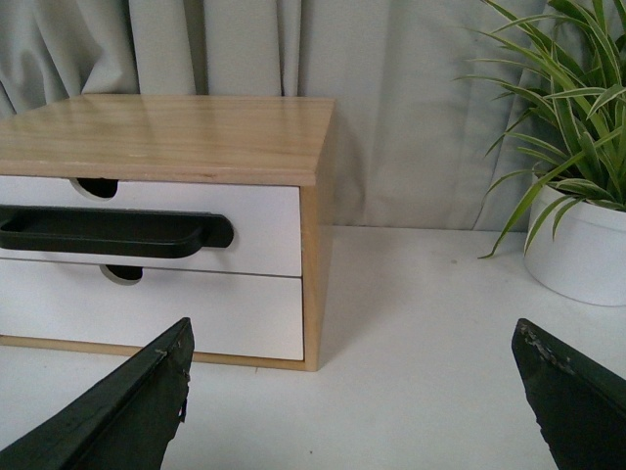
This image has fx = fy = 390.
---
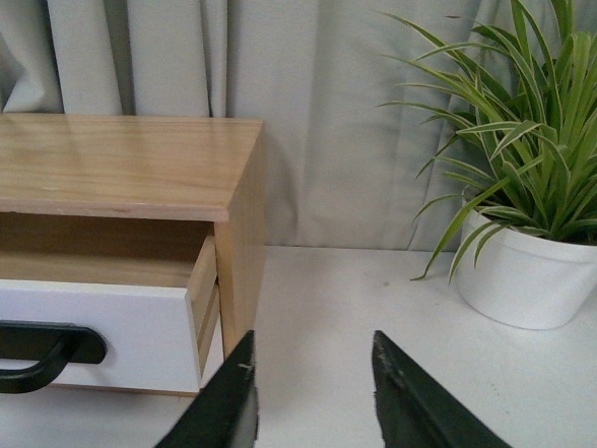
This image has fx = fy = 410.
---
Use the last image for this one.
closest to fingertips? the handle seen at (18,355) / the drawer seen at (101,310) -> The drawer.
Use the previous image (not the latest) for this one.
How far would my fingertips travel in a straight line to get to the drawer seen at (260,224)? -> 0.203 m.
